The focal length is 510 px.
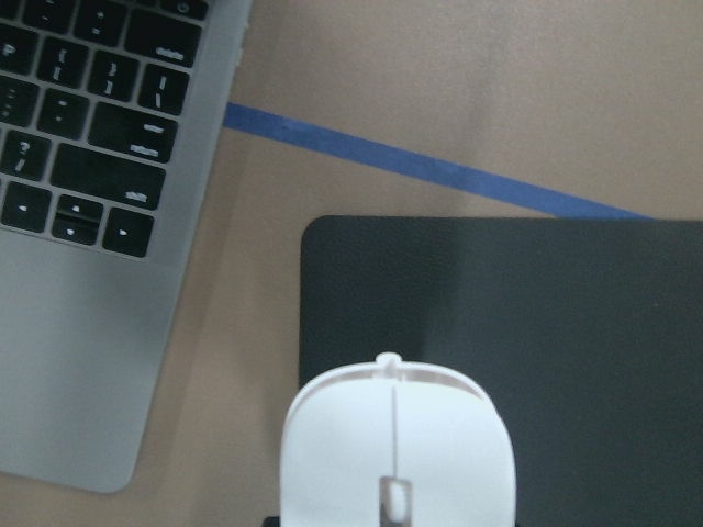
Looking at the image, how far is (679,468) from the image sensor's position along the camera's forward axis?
0.218 m

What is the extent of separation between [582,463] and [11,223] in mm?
249

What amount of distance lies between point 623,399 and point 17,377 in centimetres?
24.6

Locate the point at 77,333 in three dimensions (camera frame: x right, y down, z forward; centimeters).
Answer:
(-10.6, 2.6, 19.8)

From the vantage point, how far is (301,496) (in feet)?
0.428

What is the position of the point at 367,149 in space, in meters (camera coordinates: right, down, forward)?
(0.006, -0.047, 0.205)

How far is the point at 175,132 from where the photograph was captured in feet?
0.636

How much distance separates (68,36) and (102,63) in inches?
0.66

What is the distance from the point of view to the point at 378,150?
0.673 ft

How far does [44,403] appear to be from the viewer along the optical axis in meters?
0.199

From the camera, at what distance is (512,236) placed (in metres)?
0.209

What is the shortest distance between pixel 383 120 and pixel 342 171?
0.027 meters

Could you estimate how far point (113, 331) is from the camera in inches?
7.80

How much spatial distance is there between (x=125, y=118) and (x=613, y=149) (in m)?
0.195

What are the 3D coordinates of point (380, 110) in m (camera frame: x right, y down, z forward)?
(0.012, -0.062, 0.204)

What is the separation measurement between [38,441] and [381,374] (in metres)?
0.156

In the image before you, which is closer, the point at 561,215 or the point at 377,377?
the point at 377,377

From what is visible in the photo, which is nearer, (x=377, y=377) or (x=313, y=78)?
(x=377, y=377)

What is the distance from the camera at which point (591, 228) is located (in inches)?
8.28

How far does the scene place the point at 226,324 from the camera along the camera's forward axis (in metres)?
0.205
